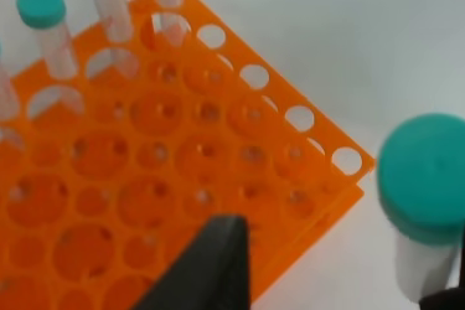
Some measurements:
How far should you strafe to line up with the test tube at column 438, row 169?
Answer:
right 0.5 in
